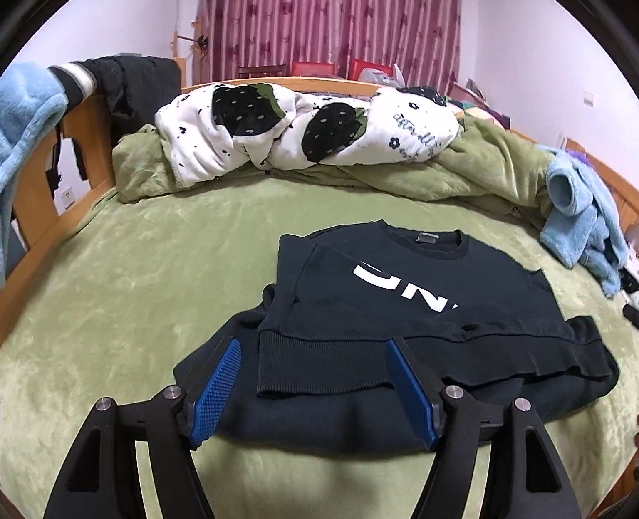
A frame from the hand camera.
pixel column 469, row 154 camera depth: 0.502 metres
range to pixel column 193, row 297: 0.291 metres
pixel column 203, row 330 ↔ pixel column 251, row 260 distance: 0.129 metres
measured depth of pixel column 337, row 339: 0.208 metres
distance from camera to pixel column 251, row 260: 0.355 metres
